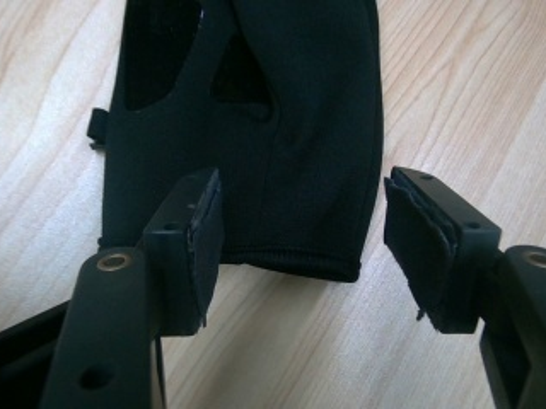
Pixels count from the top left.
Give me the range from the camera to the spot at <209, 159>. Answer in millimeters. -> 117 millimeters
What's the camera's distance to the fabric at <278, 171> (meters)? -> 0.119 meters
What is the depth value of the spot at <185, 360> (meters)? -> 0.119 meters
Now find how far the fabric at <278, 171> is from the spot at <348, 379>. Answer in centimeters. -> 7.3 centimeters
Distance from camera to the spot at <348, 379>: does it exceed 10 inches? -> nope
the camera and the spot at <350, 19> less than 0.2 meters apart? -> yep
